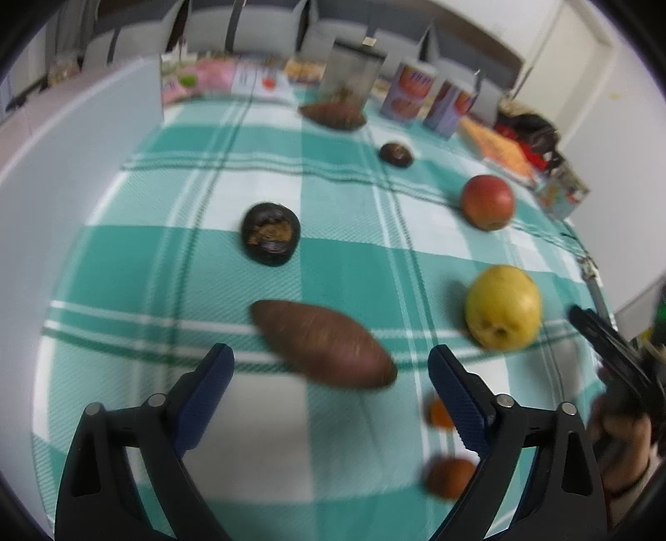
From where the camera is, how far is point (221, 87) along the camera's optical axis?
27.6 cm

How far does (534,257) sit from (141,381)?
44.0 centimetres

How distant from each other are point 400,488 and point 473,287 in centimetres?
14.8

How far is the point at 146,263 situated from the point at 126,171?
132 mm

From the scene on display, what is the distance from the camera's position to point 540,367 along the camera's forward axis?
0.182m

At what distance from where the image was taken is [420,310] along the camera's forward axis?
18.1cm

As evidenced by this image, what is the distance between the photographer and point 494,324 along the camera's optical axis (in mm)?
151

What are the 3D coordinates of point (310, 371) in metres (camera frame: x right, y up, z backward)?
(-0.009, -0.048, -0.121)

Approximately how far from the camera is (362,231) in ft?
0.685

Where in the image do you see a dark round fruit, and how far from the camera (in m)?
(271, 239), 0.159 m

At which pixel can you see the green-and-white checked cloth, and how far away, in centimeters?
[138,266], 14.3 centimeters

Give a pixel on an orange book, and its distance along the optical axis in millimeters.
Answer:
[500,149], 435 millimeters

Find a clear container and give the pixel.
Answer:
(352, 68)

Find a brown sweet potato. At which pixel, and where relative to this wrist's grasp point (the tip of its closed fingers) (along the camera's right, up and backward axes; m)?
(324, 346), offset (-0.002, 0.002, 0.014)

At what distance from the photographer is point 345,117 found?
28.2 centimetres

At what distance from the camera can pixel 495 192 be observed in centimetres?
22.1

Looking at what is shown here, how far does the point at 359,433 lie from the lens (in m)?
0.125

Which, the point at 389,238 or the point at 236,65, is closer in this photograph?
the point at 389,238

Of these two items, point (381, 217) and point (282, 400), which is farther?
point (381, 217)

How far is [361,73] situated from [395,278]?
0.328 metres

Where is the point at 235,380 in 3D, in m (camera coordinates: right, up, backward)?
(-0.052, -0.058, -0.126)

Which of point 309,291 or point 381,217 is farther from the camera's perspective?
point 381,217

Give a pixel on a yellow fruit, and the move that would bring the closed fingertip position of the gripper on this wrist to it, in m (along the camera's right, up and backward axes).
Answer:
[503,307], offset (0.117, 0.013, -0.013)
